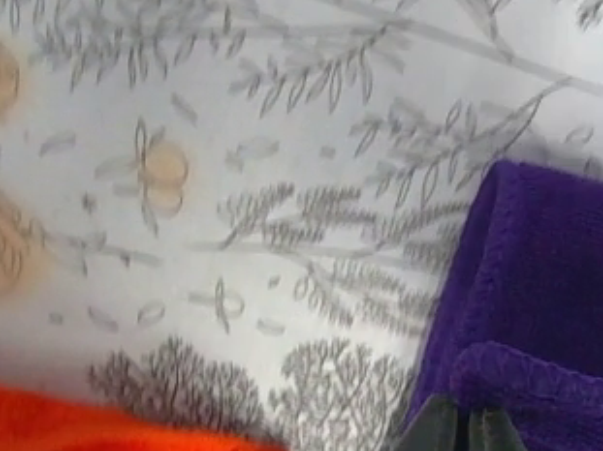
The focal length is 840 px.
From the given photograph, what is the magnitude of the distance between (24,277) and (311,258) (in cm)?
6.9

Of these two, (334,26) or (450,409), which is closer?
(450,409)

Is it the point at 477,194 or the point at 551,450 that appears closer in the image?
the point at 551,450

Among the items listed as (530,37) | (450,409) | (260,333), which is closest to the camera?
(450,409)

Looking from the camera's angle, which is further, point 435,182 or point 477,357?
point 435,182

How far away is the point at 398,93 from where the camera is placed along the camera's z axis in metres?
0.19

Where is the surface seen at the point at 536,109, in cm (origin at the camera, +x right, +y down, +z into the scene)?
(5.4, -2.7, 19.0)

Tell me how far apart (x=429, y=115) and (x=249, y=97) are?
4.1 cm

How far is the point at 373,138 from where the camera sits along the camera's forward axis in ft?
0.65

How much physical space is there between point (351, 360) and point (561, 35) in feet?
0.31

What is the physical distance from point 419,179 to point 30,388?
0.11 meters

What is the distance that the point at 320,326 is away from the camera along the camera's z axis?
210mm

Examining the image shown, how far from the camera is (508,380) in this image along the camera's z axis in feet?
0.44

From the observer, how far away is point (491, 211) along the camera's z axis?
193 millimetres

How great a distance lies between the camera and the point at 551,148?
0.19m

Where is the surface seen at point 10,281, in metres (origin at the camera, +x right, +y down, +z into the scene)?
(-0.068, 0.014, 0.219)

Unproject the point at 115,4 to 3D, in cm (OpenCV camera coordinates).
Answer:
(-3.9, -4.7, 19.8)

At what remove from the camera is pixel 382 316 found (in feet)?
0.68

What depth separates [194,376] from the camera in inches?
8.60

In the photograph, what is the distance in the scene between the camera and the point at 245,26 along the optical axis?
0.641ft

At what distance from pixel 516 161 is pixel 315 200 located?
48mm

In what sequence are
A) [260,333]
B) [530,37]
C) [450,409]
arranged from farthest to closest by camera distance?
[260,333]
[530,37]
[450,409]

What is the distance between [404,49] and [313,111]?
0.082ft
